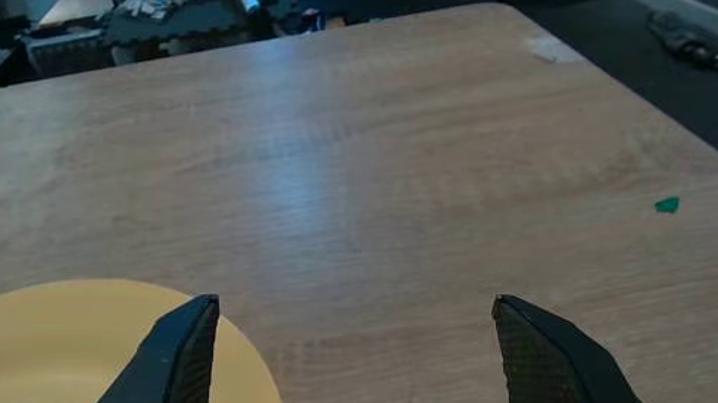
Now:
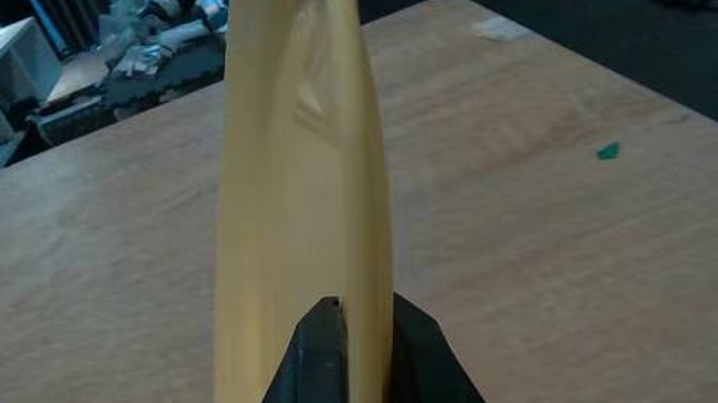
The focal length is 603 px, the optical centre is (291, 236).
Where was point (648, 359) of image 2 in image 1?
out of view
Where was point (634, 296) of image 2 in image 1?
[695, 370]
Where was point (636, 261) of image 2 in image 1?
[697, 331]
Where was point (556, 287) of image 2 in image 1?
[609, 343]
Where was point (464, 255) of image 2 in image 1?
[507, 287]
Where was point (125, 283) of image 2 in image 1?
[125, 243]
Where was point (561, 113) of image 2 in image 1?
[617, 154]
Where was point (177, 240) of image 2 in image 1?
[187, 206]
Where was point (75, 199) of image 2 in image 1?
[75, 138]
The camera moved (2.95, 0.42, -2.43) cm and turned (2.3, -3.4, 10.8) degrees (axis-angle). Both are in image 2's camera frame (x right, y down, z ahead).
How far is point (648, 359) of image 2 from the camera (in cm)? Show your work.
Match in image 1: out of view, so can't triangulate
Estimated depth ≈ 19.1 cm
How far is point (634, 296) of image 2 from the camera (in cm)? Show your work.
Match in image 1: (695, 370)
Lens distortion: small
With the camera's turn undone = (695, 370) rotated by (-2.3, 3.4, -10.8) degrees = (774, 316)
Parallax in x = 774 − 634 = 140 px
Pixels from centre = 774 − 291 = 483 px
Depth = (focal length × move right − pixels from centre × move ahead) / parallax = (603 × 2.95 − 483 × (-2.43)) / 140 = (1778.85 − (-1173.69)) / 140 = 2952.54 / 140 = 21.1 cm
